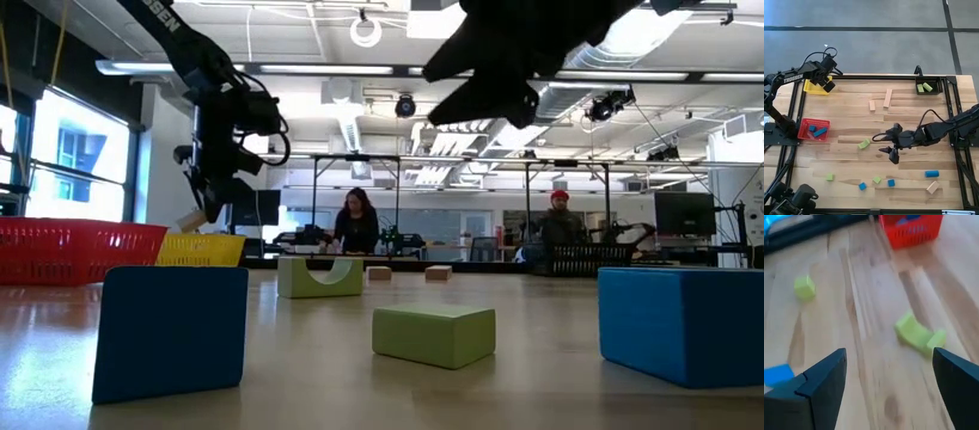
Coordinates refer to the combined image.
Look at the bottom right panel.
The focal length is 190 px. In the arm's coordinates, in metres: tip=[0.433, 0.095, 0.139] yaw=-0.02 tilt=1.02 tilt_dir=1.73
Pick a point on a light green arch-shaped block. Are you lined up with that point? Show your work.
Light green arch-shaped block: at (919, 334)
Spot straight below the gripper: (916, 411)
Error right in the picture ~ 0.015 m
Error up in the picture ~ 0.092 m
Picture right, in the arm's axes = (cos(yaw), sin(yaw)) = (cos(-0.02), sin(-0.02)) = (1.000, -0.020)
Picture up, in the arm's axes = (-sin(yaw), cos(yaw)) = (0.020, 1.000)
Move = error right * picture right + error up * picture up = 0.015 * (1.000, -0.020) + 0.092 * (0.020, 1.000) = (0.017, 0.092) m
Goal = tip + move = (0.433, 0.095) + (0.017, 0.092) = (0.450, 0.187) m
Distance to move = sqrt(0.017**2 + 0.092**2) = 0.094 m
Lined up (within 0.02 m)? 0.094 >= 0.02, so no
